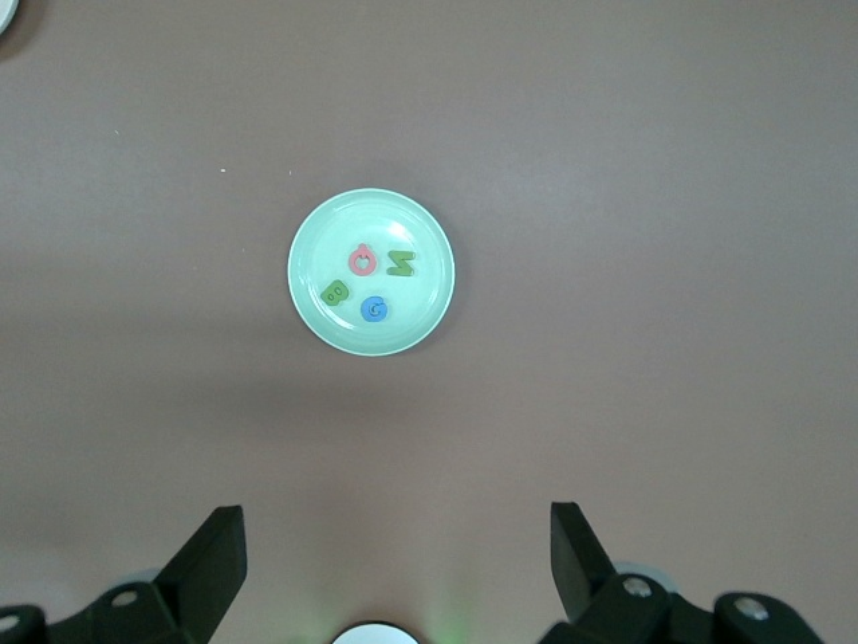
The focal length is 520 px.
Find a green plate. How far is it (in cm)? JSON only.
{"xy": [370, 274], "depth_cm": 63.6}
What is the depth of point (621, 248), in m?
0.630
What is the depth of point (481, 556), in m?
0.696
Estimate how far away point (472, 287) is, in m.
0.640
